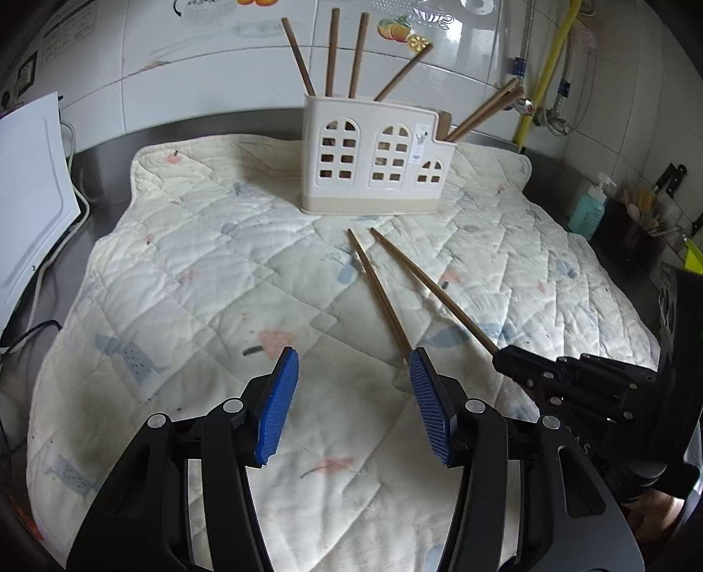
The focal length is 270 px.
Q1. Please identify which of point (307, 503) and point (398, 99) is nearest the camera.
A1. That's point (307, 503).

Q2. Distance from camera: which is greater, point (184, 192) or point (405, 325)?
A2. Looks like point (184, 192).

Q3. What's the distance to point (325, 194) from the camera position in inches?
A3. That's 12.1 inches.

Q4. Point (200, 148) further away than point (398, 77)? (yes/no)
A4. yes

Q5. Report the point-to-point distance between point (200, 148) and point (398, 77). [inches]
A5. Roughly 12.0 inches.

